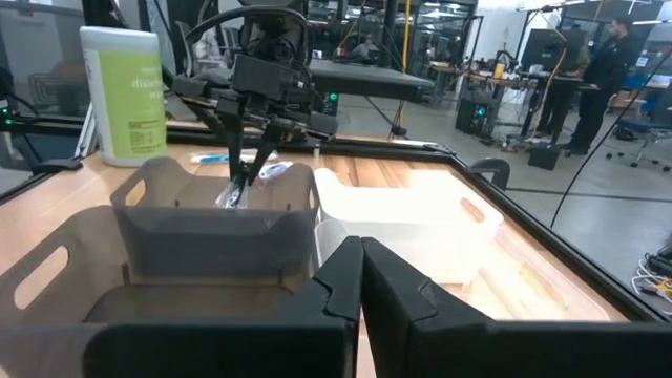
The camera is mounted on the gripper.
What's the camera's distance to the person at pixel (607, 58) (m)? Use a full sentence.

The camera sees the person at pixel (607, 58) at a depth of 3.53 metres.

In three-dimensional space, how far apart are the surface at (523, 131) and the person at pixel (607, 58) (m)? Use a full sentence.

As the crow flies, the surface at (523, 131) to the person at pixel (607, 58) is 1.05 metres.

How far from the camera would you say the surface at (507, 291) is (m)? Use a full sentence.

In camera coordinates, the surface at (507, 291) has a depth of 0.39 metres.

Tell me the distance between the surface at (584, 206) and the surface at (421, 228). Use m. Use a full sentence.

The distance from the surface at (584, 206) to the surface at (421, 228) is 3.27 metres.

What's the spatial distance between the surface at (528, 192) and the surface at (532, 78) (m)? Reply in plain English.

Straight-line distance, the surface at (528, 192) to the surface at (532, 78): 1.49 metres.

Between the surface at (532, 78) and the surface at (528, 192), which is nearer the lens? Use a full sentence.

When the surface at (528, 192) and the surface at (532, 78) are compared by distance to the camera, the closer is the surface at (528, 192).

